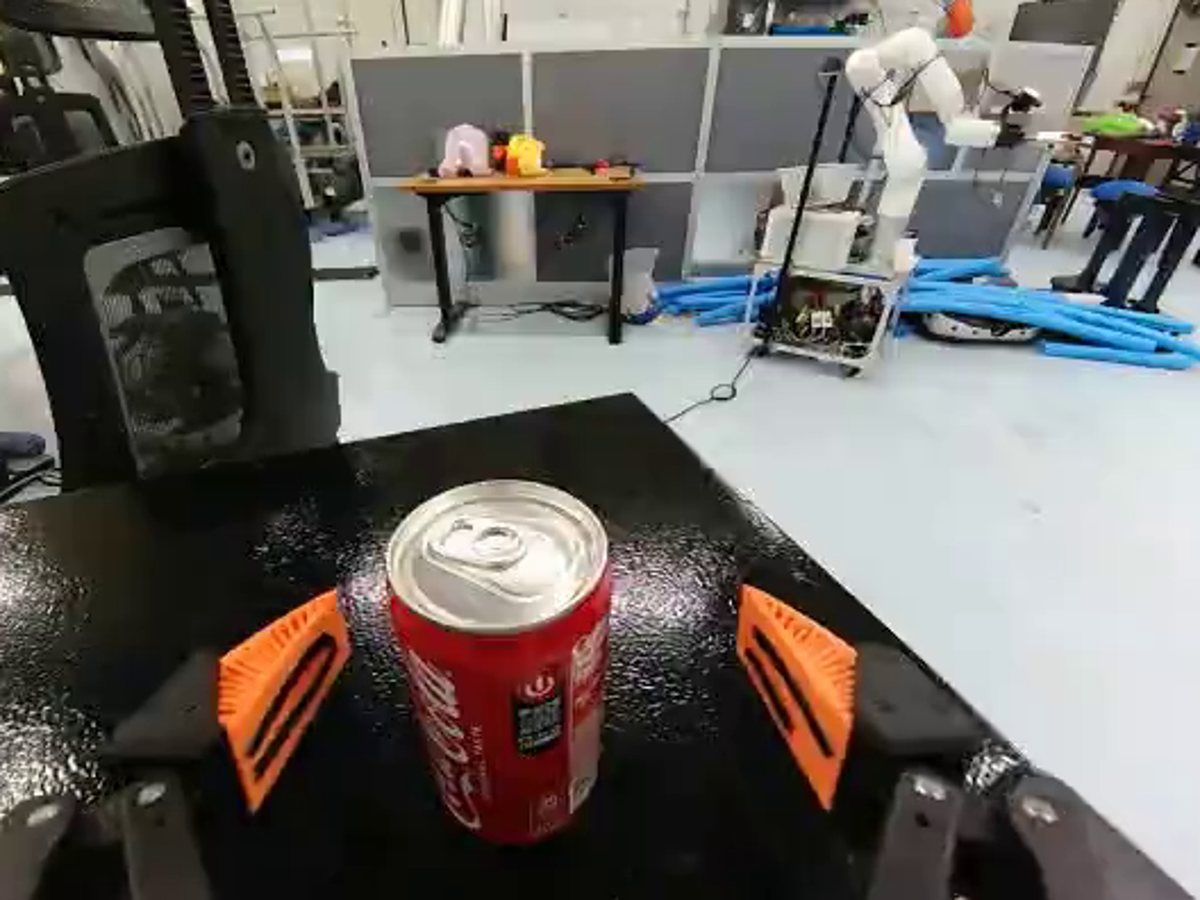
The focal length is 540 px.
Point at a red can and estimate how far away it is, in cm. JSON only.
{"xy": [507, 707], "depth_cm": 13.2}
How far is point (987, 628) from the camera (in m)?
1.27
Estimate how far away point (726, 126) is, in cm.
254.7
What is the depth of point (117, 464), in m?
0.47
